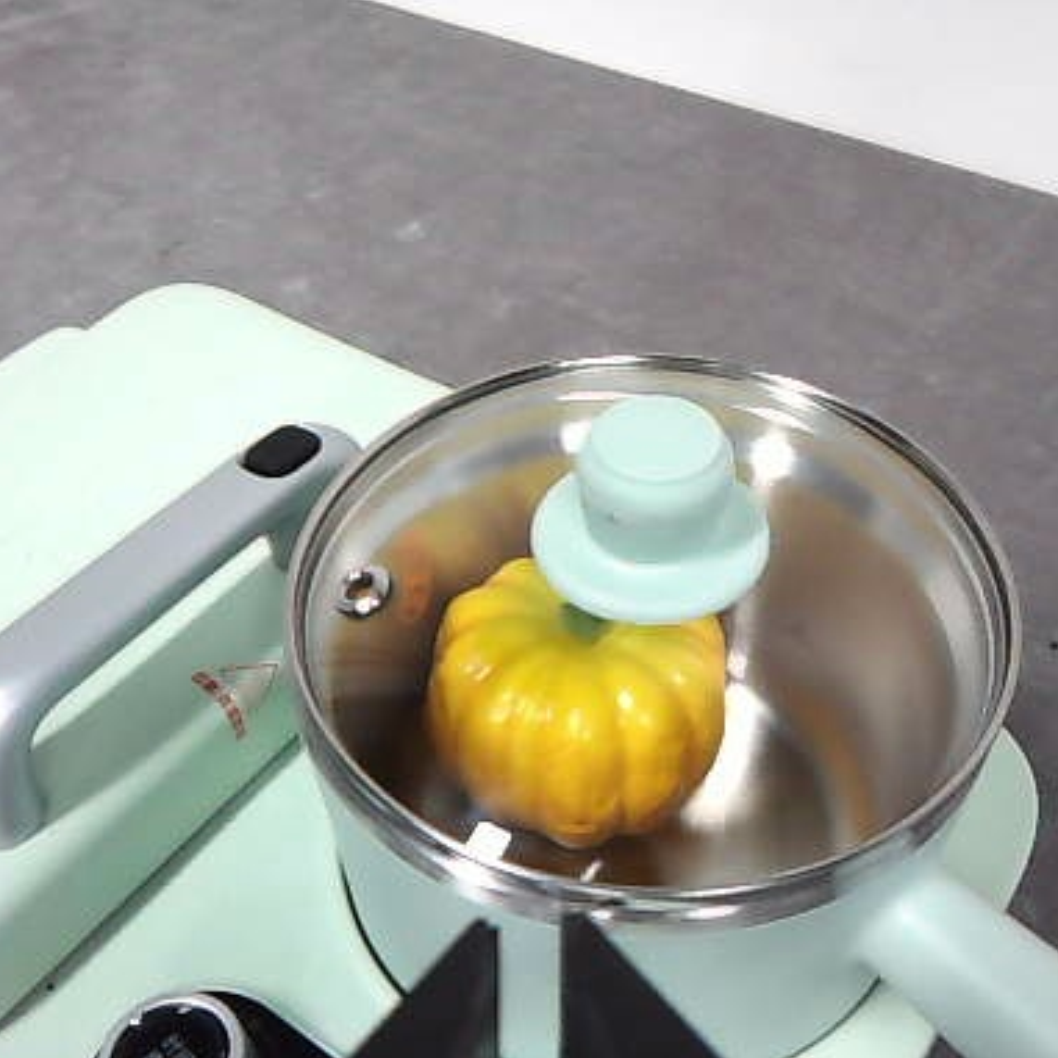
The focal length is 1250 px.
is the lid at 876,648 thinner than 200 mm across
yes
